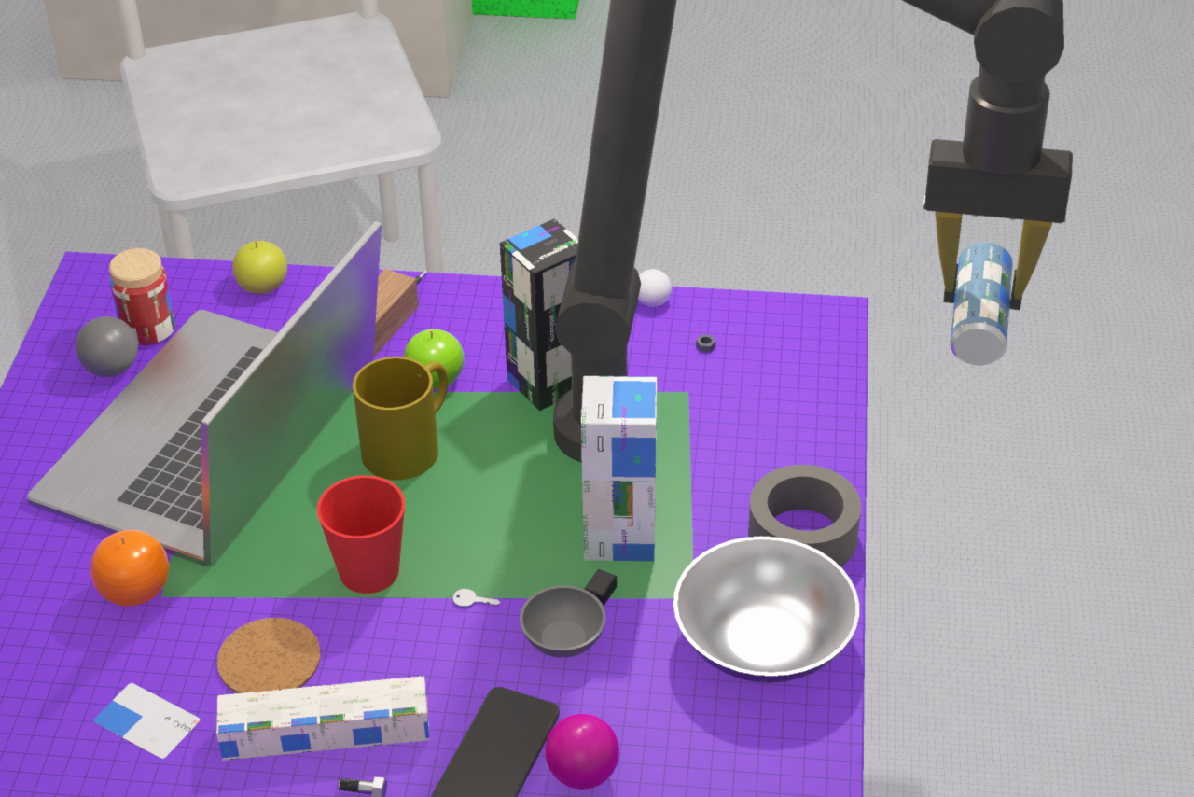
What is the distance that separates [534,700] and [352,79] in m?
1.55

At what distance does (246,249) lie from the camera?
233.2 cm

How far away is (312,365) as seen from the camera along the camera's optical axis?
2.09 metres

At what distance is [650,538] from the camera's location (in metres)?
2.02

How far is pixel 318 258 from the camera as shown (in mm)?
3608

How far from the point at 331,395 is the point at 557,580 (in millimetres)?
339

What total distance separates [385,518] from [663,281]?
0.47 metres

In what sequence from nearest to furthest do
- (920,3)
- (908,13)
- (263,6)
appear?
(920,3)
(263,6)
(908,13)

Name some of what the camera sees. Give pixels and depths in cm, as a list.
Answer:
- ball [106,346]: 221.2 cm
- bowl [766,608]: 199.0 cm

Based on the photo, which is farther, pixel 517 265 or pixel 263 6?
pixel 263 6

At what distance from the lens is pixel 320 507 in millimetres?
1975

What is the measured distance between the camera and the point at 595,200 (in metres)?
1.94

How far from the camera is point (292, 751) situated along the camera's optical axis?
1.87m

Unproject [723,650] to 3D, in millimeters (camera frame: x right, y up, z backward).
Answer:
(121, -240, -1950)

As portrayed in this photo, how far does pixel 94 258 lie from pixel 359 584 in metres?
0.65

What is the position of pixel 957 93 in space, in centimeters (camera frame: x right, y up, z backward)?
(69.9, 59.1, -396.3)

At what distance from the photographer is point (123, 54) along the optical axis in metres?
3.98

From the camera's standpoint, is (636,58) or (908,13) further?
(908,13)
